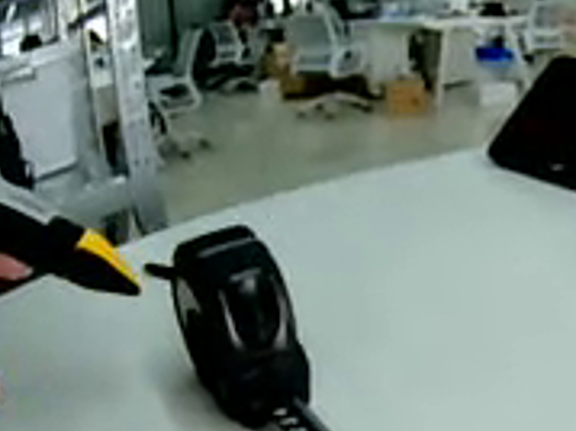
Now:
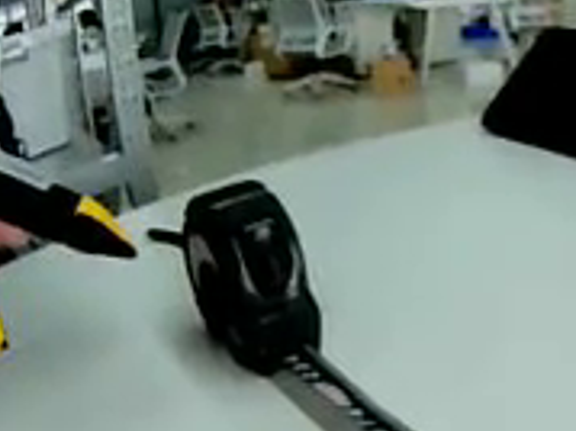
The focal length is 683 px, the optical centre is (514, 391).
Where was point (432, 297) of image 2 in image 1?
[427, 346]
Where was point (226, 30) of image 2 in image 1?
[242, 48]
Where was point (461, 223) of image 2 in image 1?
[461, 264]
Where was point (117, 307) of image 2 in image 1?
[110, 350]
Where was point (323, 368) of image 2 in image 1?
[310, 423]
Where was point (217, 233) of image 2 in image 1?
[203, 282]
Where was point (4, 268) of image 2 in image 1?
[1, 301]
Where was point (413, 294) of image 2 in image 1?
[408, 342]
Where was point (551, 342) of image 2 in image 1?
[547, 398]
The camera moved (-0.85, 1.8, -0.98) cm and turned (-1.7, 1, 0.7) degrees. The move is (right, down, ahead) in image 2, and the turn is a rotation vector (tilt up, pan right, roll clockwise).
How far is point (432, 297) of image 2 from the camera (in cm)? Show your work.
In image 1: (427, 346)
Lens distortion: small
Corrected for the turn = (427, 346) rotated by (1.7, -1, -0.7) degrees = (414, 327)
Parallax in y = 327 - 297 = 30 px
Pixels from centre = 327 - 391 = -64 px
Depth = (focal length · move down - pixels from centre · move ahead) / parallax = (683 · 1.8 - (-64) · (-0.98)) / 30 = (1229.4 - 62.72) / 30 = 1166.68 / 30 = 38.9 cm
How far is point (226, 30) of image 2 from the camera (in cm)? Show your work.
In image 1: (242, 48)
Lens distortion: too large to triangulate
Depth ≈ 454.4 cm
